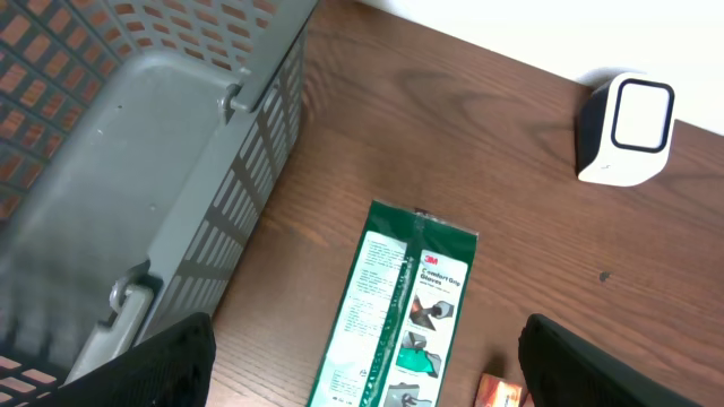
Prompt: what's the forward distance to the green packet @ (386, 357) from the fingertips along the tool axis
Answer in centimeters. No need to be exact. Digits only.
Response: 22

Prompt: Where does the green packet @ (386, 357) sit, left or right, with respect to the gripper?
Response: right

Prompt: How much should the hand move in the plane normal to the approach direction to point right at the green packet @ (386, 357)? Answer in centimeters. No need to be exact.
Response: right 2 and down 26

